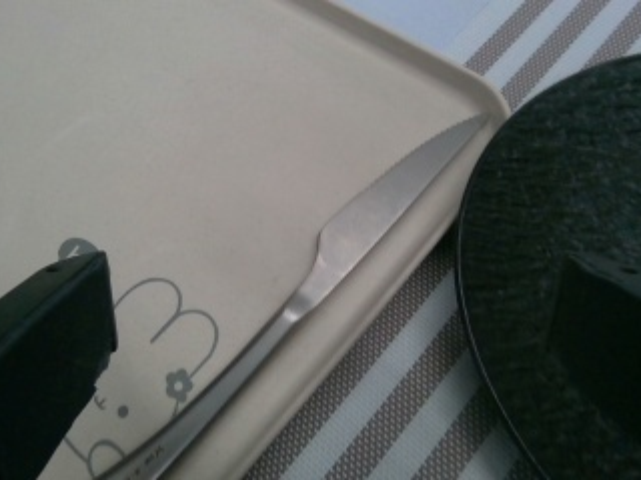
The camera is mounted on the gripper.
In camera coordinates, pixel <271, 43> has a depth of 9.3 in.
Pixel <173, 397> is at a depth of 6.6 in.
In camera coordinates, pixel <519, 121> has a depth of 7.3 in.
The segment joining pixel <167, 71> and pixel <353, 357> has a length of 7.1 in.
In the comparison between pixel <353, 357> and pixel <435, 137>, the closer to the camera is pixel <353, 357>.
